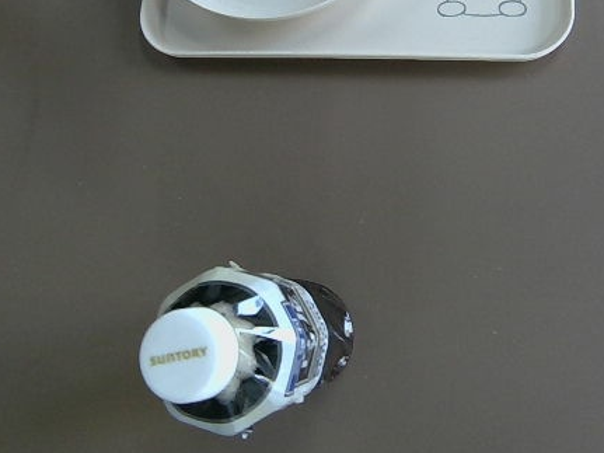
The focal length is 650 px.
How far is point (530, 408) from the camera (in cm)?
38.2
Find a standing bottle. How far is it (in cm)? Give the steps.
Position in the image: (241, 351)
Edge pixels: (199, 275), (286, 405)
Apparent size = sqrt((286 - 199)**2 + (405 - 275)**2) = 156 px
Real size ~ 6.1 cm
Distance from the camera = focal length * real size / apparent size = 650 * 6.1 / 156 = 25.4 cm
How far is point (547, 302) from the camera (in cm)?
39.6
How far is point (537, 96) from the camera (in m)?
0.429
